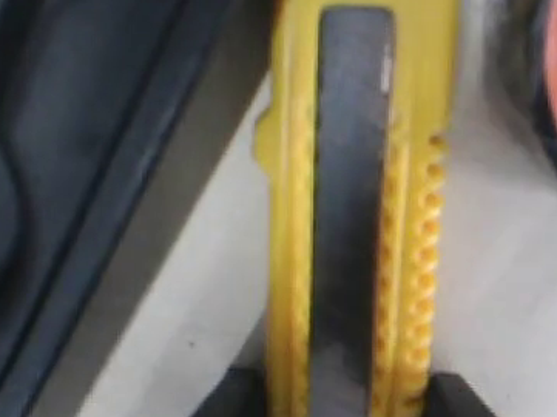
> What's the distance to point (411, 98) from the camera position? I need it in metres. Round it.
0.10 m
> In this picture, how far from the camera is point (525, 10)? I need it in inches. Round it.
3 in
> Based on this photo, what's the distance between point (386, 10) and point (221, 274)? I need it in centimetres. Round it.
4 cm
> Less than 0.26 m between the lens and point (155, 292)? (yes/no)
yes
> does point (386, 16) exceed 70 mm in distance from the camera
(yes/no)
yes
